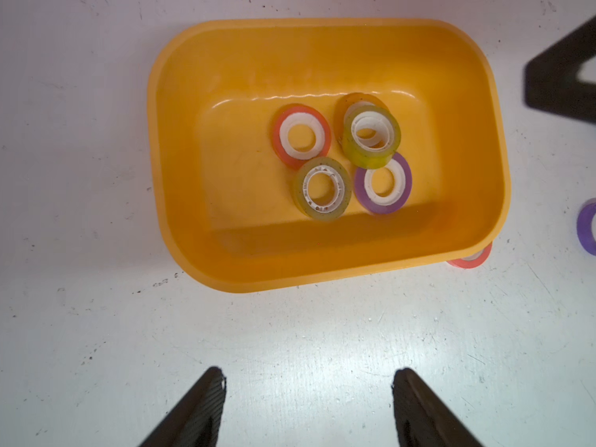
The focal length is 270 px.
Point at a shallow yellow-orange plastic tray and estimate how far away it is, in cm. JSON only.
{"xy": [233, 70], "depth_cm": 20.9}
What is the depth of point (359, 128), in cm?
23.2
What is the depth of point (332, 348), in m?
0.23
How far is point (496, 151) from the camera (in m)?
0.20
